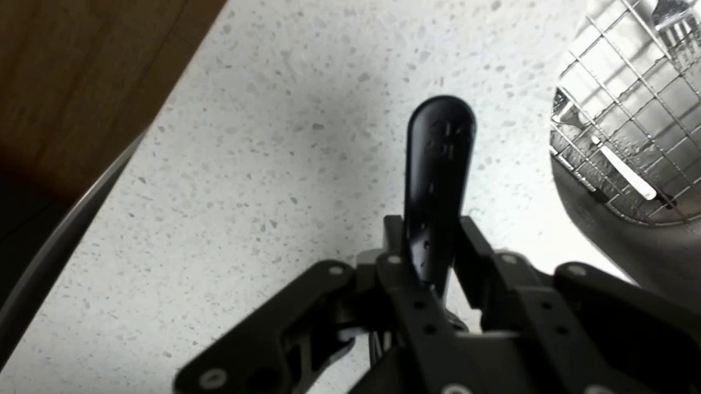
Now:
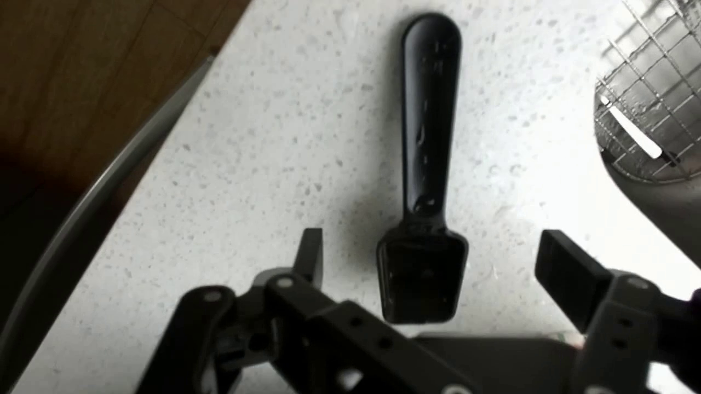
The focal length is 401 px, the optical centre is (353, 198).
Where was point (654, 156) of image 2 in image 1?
[648, 198]
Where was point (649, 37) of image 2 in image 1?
[638, 79]
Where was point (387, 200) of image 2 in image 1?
[344, 239]
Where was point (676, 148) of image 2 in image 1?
[672, 190]
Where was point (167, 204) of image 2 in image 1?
[123, 236]
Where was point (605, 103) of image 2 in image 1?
[596, 142]
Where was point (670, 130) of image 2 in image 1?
[665, 172]
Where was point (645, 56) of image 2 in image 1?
[635, 97]
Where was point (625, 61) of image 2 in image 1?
[614, 102]
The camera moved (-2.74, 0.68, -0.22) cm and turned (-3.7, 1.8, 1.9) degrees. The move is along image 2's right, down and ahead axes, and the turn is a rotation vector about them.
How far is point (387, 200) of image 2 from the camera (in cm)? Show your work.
Match in image 1: (344, 239)
Lens distortion: small
Corrected for the turn = (344, 239) rotated by (3.7, -1.8, -1.9) degrees = (332, 213)
Shift in x = 332 − 387 = -55 px
Pixels from centre = 332 − 353 = -21 px
Depth = (focal length × move right − pixels from centre × move ahead) ÷ shift = (401 × (-2.74) − (-21) × (-0.22)) ÷ (-55) = (-1098.74 − 4.62) ÷ (-55) = -1103.36 ÷ (-55) = 20.1 cm
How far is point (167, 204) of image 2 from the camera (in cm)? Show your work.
Match in image 1: (123, 236)
Lens distortion: small
Corrected for the turn = (123, 236) rotated by (3.7, -1.8, -1.9) degrees = (108, 218)
Shift in x = 108 − 167 = -59 px
Pixels from centre = 108 − 353 = -245 px
Depth = (focal length × move right − pixels from centre × move ahead) ÷ shift = (401 × (-2.74) − (-245) × (-0.22)) ÷ (-59) = (-1098.74 − 53.9) ÷ (-59) = -1152.64 ÷ (-59) = 19.5 cm
